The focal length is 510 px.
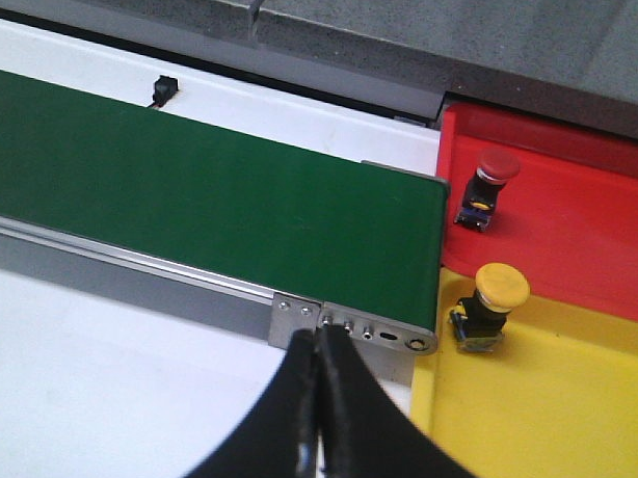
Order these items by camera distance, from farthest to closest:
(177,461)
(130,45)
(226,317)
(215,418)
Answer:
(130,45) → (226,317) → (215,418) → (177,461)

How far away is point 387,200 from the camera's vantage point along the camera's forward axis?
41.9 centimetres

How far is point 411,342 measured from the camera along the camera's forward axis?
13.63 inches

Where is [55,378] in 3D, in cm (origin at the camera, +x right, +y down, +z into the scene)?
(-18.3, 9.7, 36.0)

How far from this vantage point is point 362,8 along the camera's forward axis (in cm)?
57.3

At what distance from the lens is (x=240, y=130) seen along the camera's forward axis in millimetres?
559

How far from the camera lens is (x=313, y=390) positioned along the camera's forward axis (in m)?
0.088

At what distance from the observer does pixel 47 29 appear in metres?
0.653

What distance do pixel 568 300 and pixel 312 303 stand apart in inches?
8.58

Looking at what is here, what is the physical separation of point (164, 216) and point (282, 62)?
0.989ft

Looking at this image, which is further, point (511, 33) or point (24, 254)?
point (511, 33)

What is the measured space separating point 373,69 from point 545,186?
0.733ft

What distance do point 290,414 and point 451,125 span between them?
52.1 cm

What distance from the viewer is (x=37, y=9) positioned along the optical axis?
64.0cm

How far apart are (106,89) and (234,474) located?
1.956 feet

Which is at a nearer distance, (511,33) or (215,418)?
(215,418)

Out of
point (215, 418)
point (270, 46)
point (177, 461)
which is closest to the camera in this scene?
point (177, 461)

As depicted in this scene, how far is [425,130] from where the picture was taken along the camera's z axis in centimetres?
59.7

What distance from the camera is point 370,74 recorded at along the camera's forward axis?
1.904 ft

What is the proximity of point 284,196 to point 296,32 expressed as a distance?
0.239 meters

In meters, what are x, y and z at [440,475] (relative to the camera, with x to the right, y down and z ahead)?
(0.014, 0.028, 0.063)

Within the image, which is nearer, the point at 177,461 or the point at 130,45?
the point at 177,461

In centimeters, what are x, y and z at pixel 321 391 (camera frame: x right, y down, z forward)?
(0.0, 2.7, 9.0)
